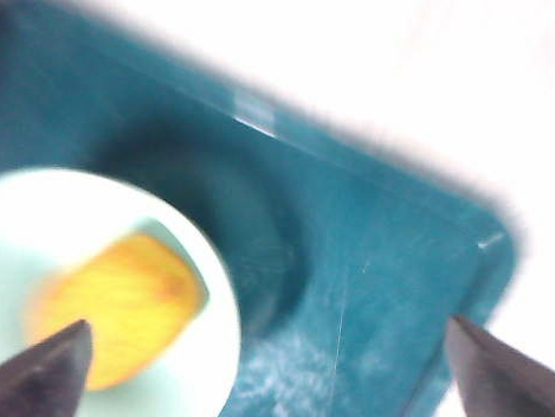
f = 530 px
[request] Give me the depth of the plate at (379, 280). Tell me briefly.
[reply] The plate at (379, 280) sits 0.237 m from the camera.
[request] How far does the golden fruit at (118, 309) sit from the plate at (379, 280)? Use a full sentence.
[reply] The plate at (379, 280) and the golden fruit at (118, 309) sit about 0.111 m from each other.
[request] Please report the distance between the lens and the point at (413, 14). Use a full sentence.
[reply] The point at (413, 14) has a depth from the camera of 0.215 m.
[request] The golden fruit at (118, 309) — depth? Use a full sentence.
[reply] The camera is separated from the golden fruit at (118, 309) by 0.207 m.
